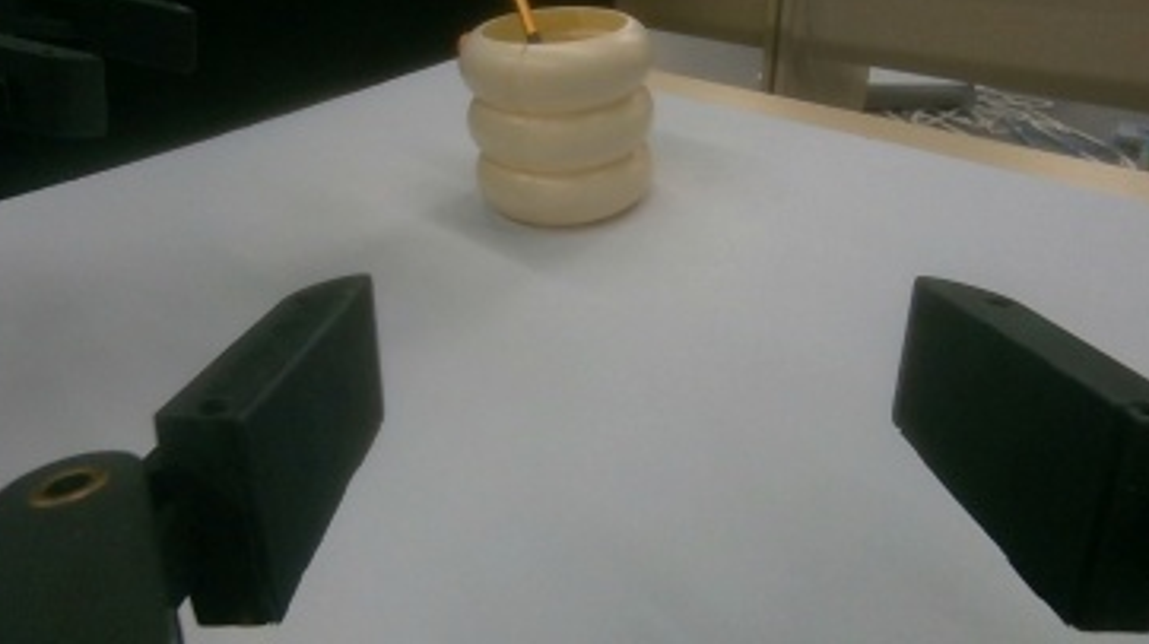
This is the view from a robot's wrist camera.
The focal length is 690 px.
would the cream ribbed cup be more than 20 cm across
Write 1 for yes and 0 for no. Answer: 0
